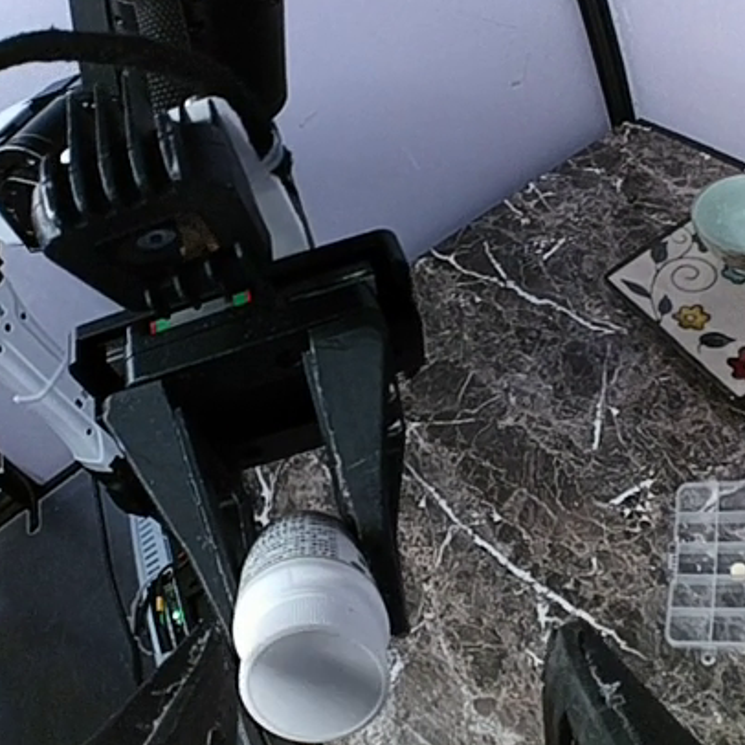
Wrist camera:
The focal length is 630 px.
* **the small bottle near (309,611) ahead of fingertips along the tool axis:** 0.5 inches
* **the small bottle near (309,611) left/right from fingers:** Left 0.6 inches
